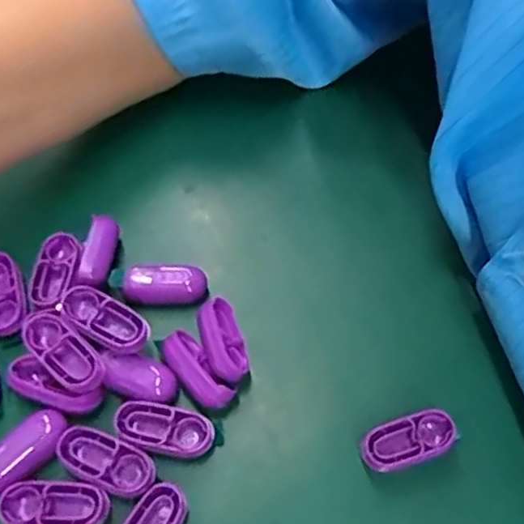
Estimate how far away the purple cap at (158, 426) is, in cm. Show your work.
Opposite edges: (114, 419), (214, 441)
True size ≈ 3.6 cm
Size in pixels = √((214 − 114)² + (441 − 419)²) = 102 px
Focal length ≈ 620 px
Depth = focal length × true size / size in pixels = 620 × 3.6 / 102 = 21.9 cm
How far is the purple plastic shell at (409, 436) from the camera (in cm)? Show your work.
Opposite edges: (361, 456), (456, 425)
True size ≈ 3.5 cm
Size in pixels = √((456 − 361)² + (456 − 425)²) = 100 px
Depth = focal length × true size / size in pixels = 620 × 3.5 / 100 = 21.7 cm
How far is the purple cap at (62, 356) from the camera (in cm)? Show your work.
Opposite edges: (29, 314), (97, 387)
True size ≈ 3.6 cm
Size in pixels = √((97 − 29)² + (387 − 314)²) = 100 px
Depth = focal length × true size / size in pixels = 620 × 3.6 / 100 = 22.3 cm
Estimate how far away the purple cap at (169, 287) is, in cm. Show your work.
Opposite edges: (121, 285), (207, 285)
True size ≈ 3.4 cm
Size in pixels = 207 − 121 = 86 px
Depth = focal length × true size / size in pixels = 620 × 3.4 / 86 = 24.5 cm
